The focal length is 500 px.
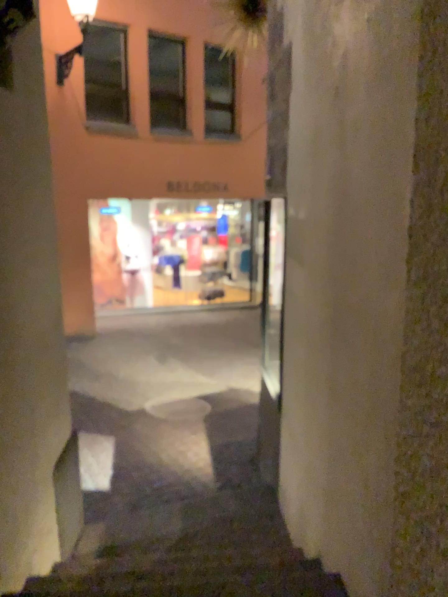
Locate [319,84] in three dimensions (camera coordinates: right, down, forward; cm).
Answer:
(43, -92, 222)

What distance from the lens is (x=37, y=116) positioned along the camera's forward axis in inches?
91.7

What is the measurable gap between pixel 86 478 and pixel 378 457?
2.71 m

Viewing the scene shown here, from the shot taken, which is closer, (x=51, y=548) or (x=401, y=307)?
(x=401, y=307)

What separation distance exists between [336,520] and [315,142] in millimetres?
1671

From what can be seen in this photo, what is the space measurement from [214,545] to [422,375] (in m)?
2.17

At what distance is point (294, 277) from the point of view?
2820mm

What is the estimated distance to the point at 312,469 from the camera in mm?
2480

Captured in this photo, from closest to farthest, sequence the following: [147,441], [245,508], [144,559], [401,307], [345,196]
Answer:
[401,307] < [345,196] < [144,559] < [245,508] < [147,441]

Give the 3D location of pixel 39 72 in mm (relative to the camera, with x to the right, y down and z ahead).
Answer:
(-874, -1048, 2393)

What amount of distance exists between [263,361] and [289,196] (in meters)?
1.76

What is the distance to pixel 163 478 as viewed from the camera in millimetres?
3877

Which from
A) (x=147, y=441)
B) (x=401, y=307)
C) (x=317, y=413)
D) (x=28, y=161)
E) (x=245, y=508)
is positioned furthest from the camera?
(x=147, y=441)

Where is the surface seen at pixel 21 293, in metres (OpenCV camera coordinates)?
(-0.83, 0.01, 2.06)

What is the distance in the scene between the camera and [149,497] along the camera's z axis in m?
3.55

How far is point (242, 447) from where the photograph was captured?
4512 millimetres

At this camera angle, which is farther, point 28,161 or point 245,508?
point 245,508

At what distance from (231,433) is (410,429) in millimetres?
3739

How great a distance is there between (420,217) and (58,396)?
2104 mm

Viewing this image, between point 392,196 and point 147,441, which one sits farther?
point 147,441

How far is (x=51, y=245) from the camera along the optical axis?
2.52m

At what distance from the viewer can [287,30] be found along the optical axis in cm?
294

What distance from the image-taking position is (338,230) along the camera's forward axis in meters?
1.95
